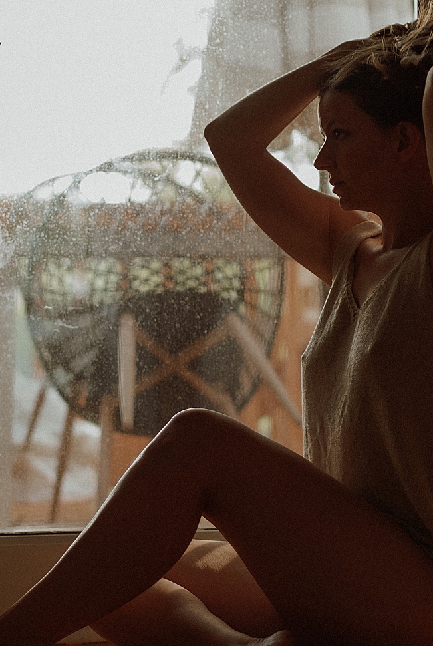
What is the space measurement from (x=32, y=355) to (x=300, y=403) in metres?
0.55

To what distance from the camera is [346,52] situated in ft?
5.90

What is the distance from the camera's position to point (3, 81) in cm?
204

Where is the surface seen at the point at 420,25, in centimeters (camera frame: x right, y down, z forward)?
(33, -48, 169)

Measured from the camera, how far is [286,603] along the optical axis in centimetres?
153

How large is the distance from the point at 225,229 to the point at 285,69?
349 millimetres

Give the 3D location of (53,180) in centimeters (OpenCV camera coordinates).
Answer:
(-32, -28, 205)

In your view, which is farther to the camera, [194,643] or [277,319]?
[277,319]

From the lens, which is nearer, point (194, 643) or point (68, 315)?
point (194, 643)

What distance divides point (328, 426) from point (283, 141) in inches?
27.6

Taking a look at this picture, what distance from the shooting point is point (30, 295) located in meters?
2.04

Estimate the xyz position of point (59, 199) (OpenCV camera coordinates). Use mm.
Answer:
(-309, -243, 2047)

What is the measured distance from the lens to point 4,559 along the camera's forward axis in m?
2.00

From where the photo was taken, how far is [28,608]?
4.83ft

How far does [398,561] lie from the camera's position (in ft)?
4.85

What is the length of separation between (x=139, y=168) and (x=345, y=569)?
0.95 m

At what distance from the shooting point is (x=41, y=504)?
205 cm

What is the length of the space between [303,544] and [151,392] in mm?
681

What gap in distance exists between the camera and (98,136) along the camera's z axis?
206cm

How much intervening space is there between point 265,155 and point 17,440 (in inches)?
29.0
